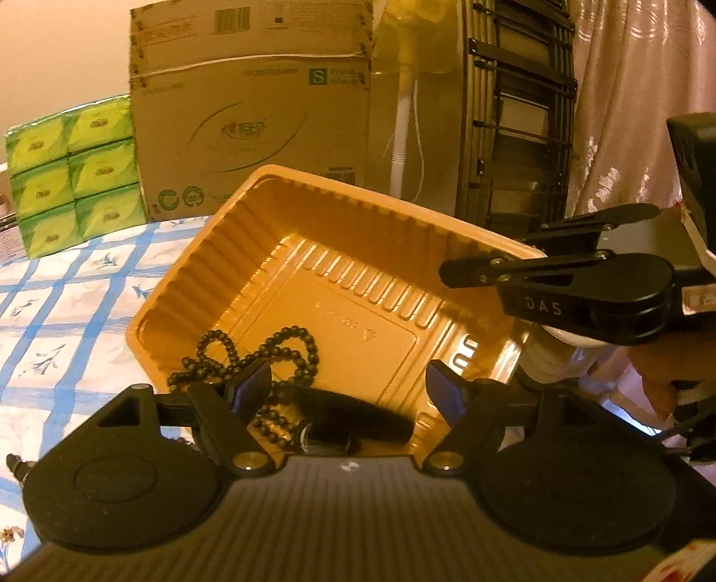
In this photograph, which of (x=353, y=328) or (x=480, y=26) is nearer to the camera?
(x=353, y=328)

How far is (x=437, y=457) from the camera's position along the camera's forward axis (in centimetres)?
6.1

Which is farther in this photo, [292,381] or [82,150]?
[82,150]

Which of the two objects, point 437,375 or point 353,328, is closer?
point 437,375

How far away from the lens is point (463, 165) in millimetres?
916

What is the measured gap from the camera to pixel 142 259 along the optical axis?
42.5cm

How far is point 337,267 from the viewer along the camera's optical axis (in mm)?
296

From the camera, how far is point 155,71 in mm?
387

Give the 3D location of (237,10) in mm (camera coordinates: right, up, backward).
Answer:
(-172, 417, -362)

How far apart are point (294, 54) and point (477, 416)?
53.1 cm

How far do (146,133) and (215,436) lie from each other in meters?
0.566

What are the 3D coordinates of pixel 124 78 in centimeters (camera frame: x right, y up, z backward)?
(-64.1, 58.1, -65.0)

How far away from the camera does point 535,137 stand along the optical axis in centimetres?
94.0

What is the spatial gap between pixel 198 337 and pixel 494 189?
0.990m

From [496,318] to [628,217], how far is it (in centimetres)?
11.3

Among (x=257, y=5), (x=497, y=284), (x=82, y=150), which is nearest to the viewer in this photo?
(x=497, y=284)

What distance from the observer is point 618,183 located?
780mm

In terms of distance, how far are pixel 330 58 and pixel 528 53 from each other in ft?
2.839

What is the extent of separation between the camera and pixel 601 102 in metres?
0.765

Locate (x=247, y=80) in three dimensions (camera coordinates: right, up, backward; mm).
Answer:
(-159, 315, -433)

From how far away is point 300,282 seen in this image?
0.991 ft

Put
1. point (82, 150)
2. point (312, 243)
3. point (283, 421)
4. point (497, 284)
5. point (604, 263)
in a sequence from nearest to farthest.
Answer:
point (604, 263), point (497, 284), point (283, 421), point (312, 243), point (82, 150)

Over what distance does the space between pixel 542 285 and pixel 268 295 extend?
239mm
